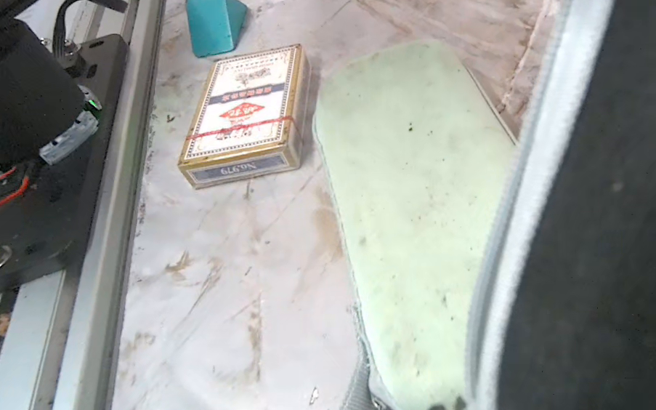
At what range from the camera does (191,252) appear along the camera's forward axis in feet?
0.89

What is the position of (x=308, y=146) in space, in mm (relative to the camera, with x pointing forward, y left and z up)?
(289, 9, 32)

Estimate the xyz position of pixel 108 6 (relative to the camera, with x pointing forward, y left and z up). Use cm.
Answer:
(45.7, 17.7, 15.8)

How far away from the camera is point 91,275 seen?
28.2cm

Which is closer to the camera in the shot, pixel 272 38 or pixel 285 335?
pixel 285 335

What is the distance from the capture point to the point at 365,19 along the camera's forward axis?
0.35m

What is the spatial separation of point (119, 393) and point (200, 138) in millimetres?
120

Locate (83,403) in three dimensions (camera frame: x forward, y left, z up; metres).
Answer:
(0.242, 0.095, -0.074)

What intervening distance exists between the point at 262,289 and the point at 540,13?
0.24 meters

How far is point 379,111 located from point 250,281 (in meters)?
0.10

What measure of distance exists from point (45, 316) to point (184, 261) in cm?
6.4

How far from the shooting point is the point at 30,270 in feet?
0.94

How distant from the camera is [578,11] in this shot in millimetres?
56

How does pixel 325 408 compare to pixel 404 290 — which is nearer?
pixel 404 290

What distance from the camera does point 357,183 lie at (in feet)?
0.66

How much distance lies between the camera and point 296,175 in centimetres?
27.8

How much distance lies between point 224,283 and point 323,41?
178 millimetres

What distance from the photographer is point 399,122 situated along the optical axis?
8.45 inches

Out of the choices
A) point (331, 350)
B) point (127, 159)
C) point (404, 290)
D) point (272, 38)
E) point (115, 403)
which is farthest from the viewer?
point (272, 38)

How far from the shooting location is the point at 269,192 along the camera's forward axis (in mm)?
278

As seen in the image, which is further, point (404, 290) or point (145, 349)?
point (145, 349)

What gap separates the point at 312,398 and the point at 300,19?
0.27 m

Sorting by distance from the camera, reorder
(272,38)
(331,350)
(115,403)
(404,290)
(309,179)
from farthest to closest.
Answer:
(272,38), (309,179), (115,403), (331,350), (404,290)
